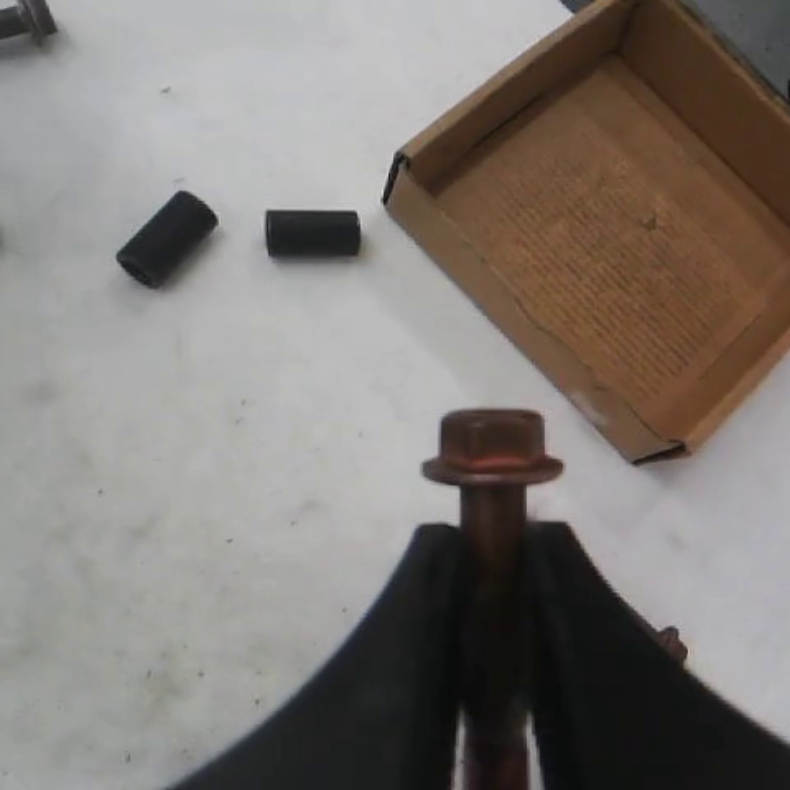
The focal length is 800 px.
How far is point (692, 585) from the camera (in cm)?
31.5
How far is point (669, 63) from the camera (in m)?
0.371
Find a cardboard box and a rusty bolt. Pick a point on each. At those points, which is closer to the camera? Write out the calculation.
Cardboard box: at (504, 315), depth ≈ 31.1 cm
Rusty bolt: at (491, 466), depth ≈ 10.7 cm
Depths: 10.7 < 31.1
Closer to the camera: rusty bolt
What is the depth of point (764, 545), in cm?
33.0
